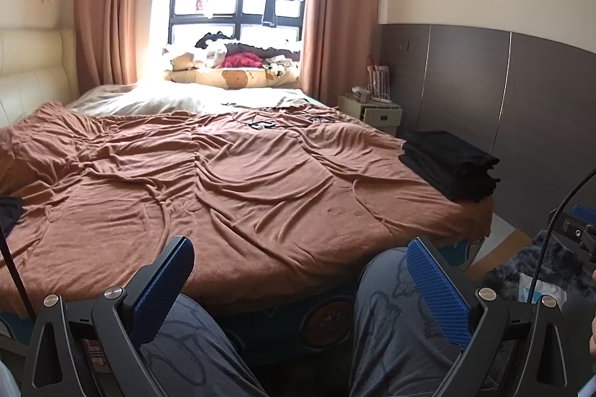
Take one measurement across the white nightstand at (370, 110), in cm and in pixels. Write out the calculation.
Actual span ~ 54.2 cm
Edges: (338, 97), (399, 122)
Span in the image = sqrt((399 - 338)**2 + (122 - 97)**2) = 66 px
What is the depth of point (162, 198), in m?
0.550
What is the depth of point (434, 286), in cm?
9.2
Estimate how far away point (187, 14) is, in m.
2.190
